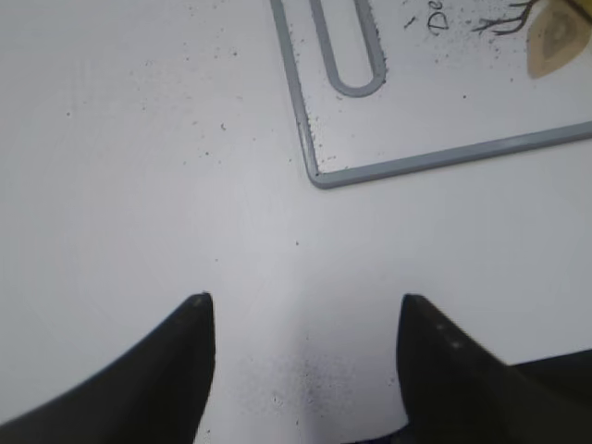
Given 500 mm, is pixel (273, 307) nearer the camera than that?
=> Yes
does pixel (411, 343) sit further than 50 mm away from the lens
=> Yes
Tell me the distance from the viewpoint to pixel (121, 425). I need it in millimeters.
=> The camera is 77 mm from pixel (121, 425).
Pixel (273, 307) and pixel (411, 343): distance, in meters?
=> About 0.171 m apart.
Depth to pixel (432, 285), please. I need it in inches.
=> The camera is 11.1 in from pixel (432, 285).
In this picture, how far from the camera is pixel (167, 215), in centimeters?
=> Maybe 30.0 cm.
